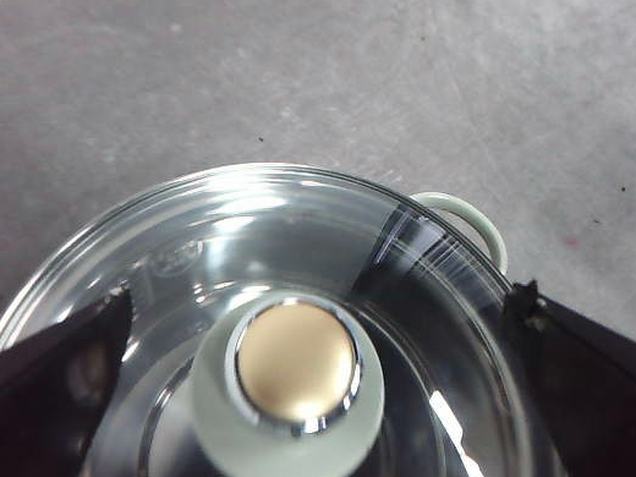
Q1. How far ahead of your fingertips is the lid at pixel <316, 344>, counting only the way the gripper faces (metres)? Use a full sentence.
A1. Ignoring sideways offset, the lid at pixel <316, 344> is ahead of the fingertips along the gripper's axis by 0.047 metres.

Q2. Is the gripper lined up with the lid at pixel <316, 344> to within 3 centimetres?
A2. nope

